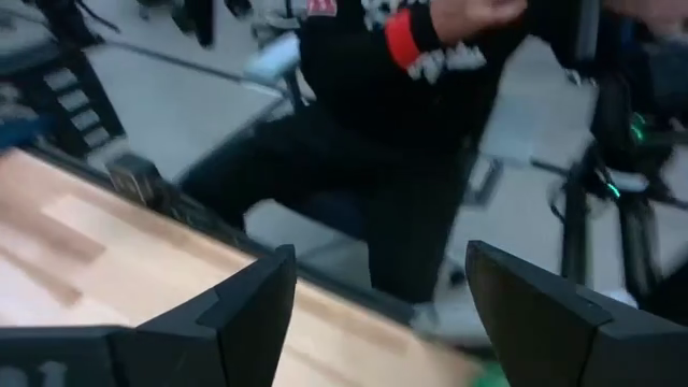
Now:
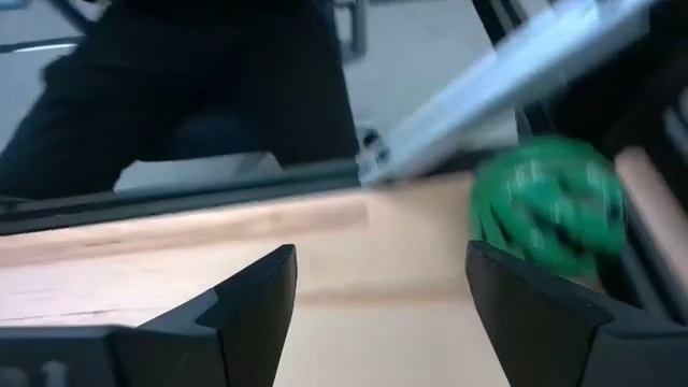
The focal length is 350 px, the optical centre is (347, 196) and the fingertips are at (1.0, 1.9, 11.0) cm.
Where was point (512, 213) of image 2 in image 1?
out of view
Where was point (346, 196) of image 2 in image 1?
[399, 329]
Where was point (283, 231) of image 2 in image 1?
[348, 327]
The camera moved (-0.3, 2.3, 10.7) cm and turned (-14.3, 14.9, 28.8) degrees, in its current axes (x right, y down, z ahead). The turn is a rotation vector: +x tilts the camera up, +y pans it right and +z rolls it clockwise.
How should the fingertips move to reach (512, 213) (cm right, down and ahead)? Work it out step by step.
Match in image 1: out of view, so can't triangulate
Estimated depth ≈ 13.7 cm
Right of the camera = (x − centre x) × depth / focal length = (512 − 347) × 13.7 / 350 = 6.5 cm
Down from the camera = (y − centre y) × depth / focal length = (213 − 196) × 13.7 / 350 = 0.7 cm
Offset = (right, down, depth) − fingertips = (6.5, 0.7, 13.7) − (1.0, 1.9, 11.0) = (5.5, -1.2, 2.7) cm
Between the fingers? no
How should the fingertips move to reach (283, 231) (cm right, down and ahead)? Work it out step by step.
Match in image 1: (348, 327)
Lens distortion: small, but the point shifts too little to triangulate reliably
Estimated depth ≈ 19.4 cm
Right of the camera = (x − centre x) × depth / focal length = (283 − 347) × 19.4 / 350 = -3.5 cm
Down from the camera = (y − centre y) × depth / focal length = (231 − 196) × 19.4 / 350 = 1.9 cm
Offset = (right, down, depth) − fingertips = (-3.5, 1.9, 19.4) − (1.0, 1.9, 11.0) = (-4.5, 0.0, 8.4) cm
Between the fingers? no
